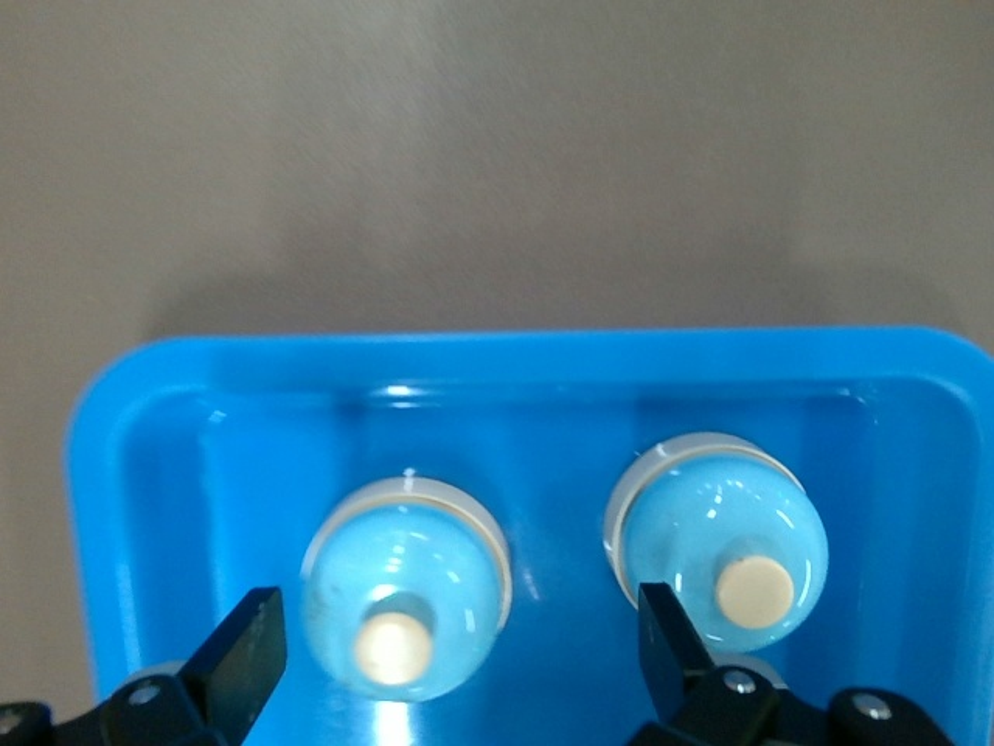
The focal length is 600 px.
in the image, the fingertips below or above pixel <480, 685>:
above
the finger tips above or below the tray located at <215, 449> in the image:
below
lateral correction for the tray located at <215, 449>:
left
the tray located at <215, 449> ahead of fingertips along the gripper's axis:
3.1 centimetres
